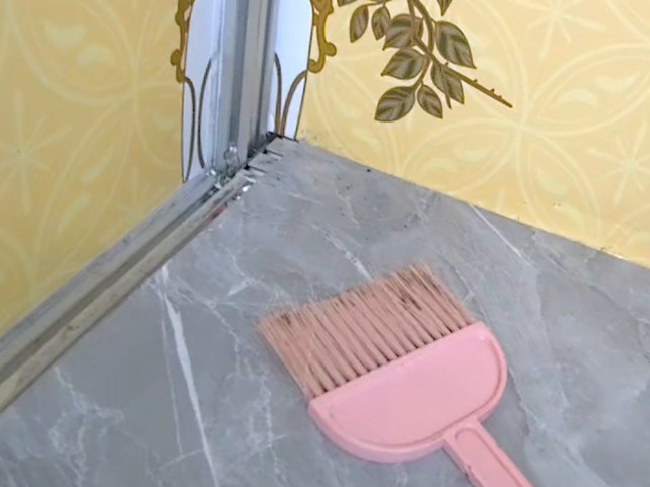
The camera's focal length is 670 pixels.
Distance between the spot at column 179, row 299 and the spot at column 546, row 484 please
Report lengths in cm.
It's about 23.0 cm.

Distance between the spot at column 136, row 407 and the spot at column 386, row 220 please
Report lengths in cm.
It's about 21.4 cm.

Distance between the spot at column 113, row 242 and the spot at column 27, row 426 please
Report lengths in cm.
It's about 18.6 cm.

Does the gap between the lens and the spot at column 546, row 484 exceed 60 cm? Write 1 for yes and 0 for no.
0

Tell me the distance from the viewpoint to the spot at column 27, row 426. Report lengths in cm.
I'd say 36.2 cm.

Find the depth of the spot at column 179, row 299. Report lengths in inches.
I'd say 17.0 in.

